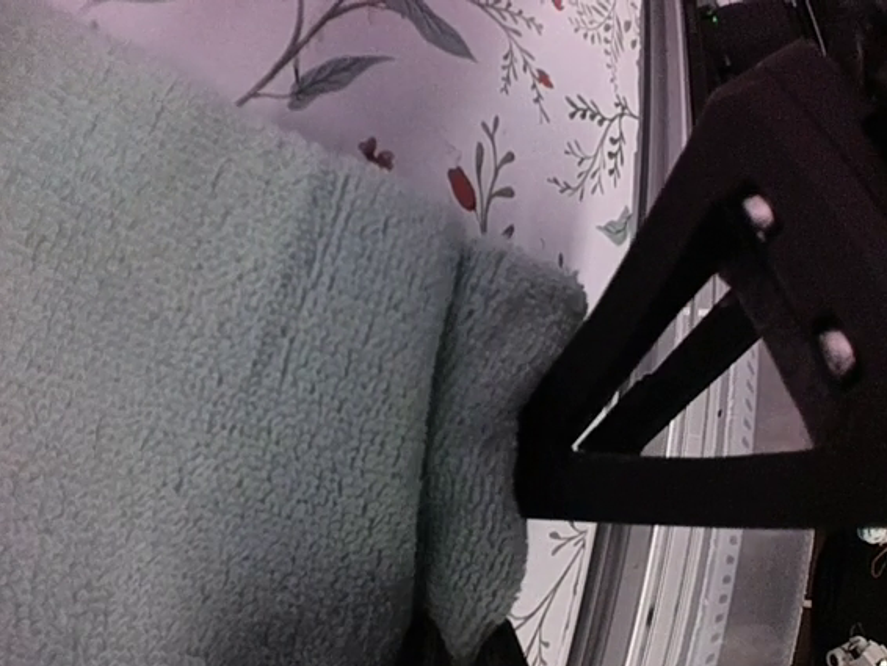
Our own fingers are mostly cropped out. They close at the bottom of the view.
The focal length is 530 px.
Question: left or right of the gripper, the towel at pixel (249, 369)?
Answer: In this image, the towel sits on the gripper's left.

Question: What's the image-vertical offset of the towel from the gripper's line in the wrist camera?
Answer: In the wrist camera image, the vertical offset of the towel from the gripper's pointing line is 5.6 cm up.

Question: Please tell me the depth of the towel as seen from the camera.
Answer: The towel is at a depth of 7.2 cm.

